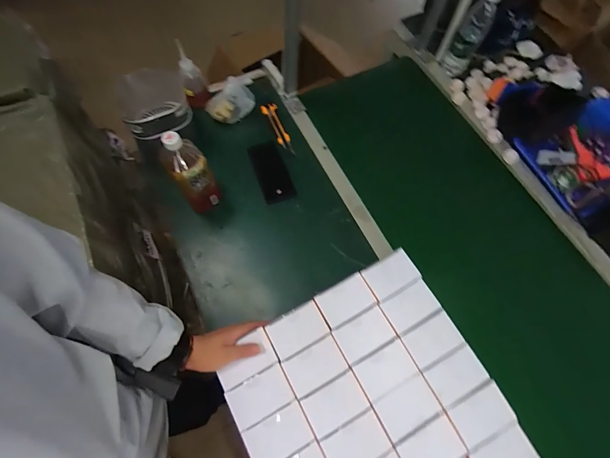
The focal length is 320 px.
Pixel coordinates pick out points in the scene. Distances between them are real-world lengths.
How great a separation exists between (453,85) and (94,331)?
1052mm

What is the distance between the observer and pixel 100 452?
0.342 meters

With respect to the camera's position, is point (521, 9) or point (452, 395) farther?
point (521, 9)

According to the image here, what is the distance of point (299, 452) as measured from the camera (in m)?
0.491

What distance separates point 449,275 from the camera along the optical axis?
114.5cm

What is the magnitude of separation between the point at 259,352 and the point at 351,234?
0.334 m

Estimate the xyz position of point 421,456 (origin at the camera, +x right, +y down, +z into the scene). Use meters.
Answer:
(0.176, 0.345, 0.492)

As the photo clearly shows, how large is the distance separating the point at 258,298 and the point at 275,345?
161 mm

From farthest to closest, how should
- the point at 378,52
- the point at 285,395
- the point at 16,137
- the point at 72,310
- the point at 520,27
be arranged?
the point at 378,52 > the point at 520,27 > the point at 16,137 > the point at 285,395 > the point at 72,310

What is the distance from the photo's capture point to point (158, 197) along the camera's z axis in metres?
1.269

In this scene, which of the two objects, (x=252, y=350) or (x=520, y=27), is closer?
(x=252, y=350)

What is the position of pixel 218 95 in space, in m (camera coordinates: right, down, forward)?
(-0.217, -0.334, 0.816)

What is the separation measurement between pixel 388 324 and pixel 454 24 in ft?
2.857

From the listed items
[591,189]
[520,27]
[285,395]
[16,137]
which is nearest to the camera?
[285,395]

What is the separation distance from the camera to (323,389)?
527 mm

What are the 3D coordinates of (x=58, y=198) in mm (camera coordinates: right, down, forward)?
(-488, -59, 643)

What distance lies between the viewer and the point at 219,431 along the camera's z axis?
4.315 feet

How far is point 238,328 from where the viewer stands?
56.2 centimetres

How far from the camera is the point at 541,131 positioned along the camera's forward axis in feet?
2.796

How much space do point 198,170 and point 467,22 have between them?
80.1 centimetres

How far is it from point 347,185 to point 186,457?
48.58 inches

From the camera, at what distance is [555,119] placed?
826 millimetres

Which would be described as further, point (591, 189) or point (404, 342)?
point (591, 189)
